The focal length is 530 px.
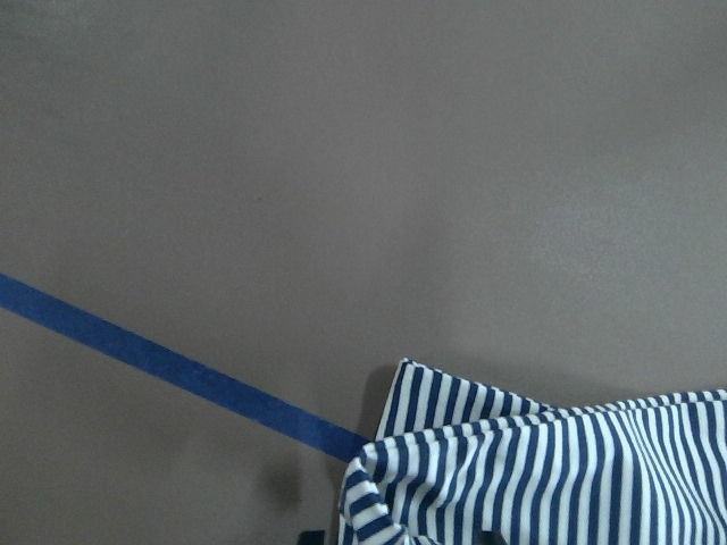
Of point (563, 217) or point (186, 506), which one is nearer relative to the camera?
point (186, 506)

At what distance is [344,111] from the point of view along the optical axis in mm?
200

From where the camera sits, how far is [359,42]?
206mm

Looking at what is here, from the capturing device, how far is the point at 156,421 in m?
0.17

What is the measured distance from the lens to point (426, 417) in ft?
0.60

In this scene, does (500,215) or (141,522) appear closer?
(141,522)

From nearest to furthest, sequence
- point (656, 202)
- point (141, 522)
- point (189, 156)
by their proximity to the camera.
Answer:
point (141, 522) < point (189, 156) < point (656, 202)

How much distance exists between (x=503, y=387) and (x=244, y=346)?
3.69 inches

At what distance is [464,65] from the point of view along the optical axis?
211 millimetres

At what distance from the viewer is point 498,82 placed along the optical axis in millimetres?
212

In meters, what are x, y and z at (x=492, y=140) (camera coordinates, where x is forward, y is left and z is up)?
(0.207, -0.050, 0.053)

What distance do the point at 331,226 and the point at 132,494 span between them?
0.363 feet

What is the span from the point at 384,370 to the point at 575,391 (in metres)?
0.07

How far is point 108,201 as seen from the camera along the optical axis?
7.18 inches

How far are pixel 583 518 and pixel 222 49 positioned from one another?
21.0 cm

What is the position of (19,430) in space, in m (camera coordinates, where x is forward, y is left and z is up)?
(0.167, 0.110, -0.050)

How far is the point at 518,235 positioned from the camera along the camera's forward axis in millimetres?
203

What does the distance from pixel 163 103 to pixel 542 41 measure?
15.3 centimetres

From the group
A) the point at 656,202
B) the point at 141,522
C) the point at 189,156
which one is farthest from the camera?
the point at 656,202

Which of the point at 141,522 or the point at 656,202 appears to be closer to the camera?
the point at 141,522

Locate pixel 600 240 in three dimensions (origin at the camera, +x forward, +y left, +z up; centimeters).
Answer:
(20.7, -9.3, 1.4)

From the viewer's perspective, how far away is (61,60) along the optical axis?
0.19m

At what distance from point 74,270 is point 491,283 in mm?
147
